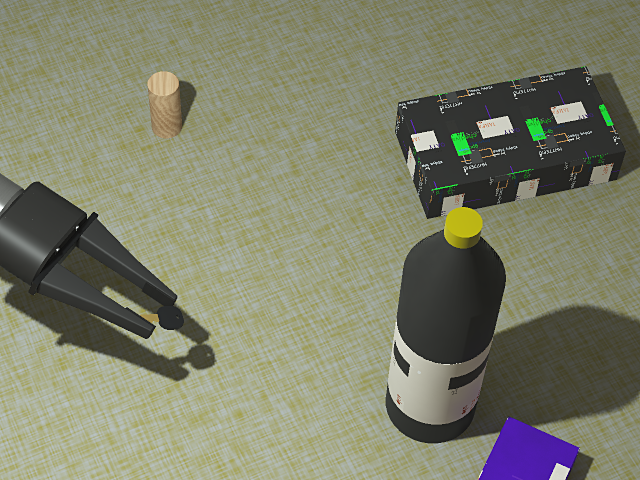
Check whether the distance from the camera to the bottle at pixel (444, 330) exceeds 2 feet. Yes
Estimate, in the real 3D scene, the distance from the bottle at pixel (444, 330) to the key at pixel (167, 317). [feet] ~0.9 feet
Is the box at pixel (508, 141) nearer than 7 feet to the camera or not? Yes
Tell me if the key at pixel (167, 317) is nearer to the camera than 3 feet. No
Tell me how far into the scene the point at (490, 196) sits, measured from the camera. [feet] Depth: 5.4 feet.
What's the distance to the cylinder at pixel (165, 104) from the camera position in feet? 5.4 feet from the camera.
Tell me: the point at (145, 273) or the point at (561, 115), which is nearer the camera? It looks like the point at (145, 273) is nearer.
